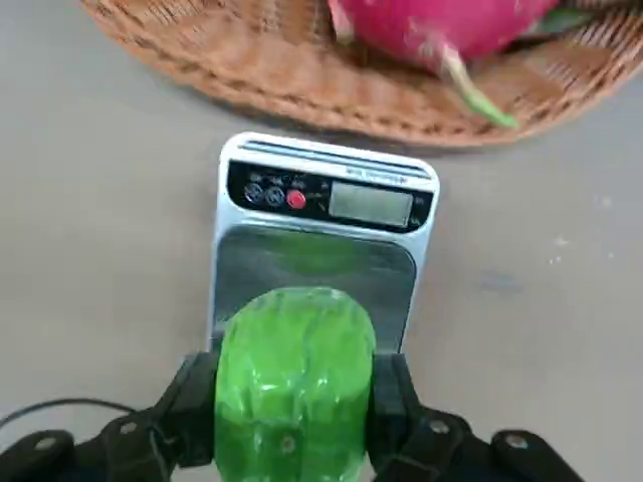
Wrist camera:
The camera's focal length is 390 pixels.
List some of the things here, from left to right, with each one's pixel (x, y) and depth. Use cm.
brown wicker basket: [281, 57], 23.2 cm
silver digital scale: [290, 212], 26.6 cm
pink dragon fruit: [434, 35], 16.7 cm

